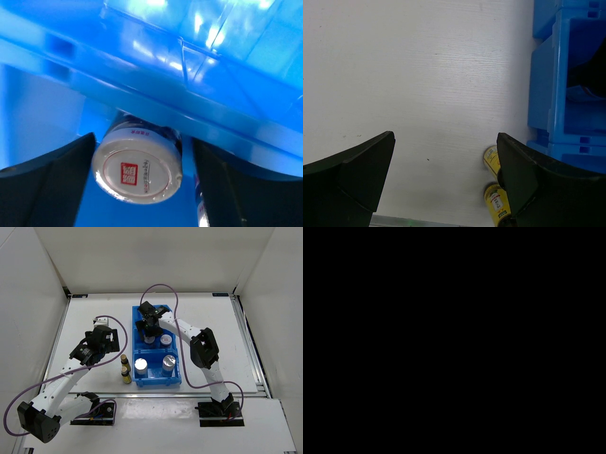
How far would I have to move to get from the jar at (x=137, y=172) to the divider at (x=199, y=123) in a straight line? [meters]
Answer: 0.060 m
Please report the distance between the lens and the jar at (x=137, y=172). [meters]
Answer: 0.123 m
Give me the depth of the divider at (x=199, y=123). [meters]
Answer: 0.085 m
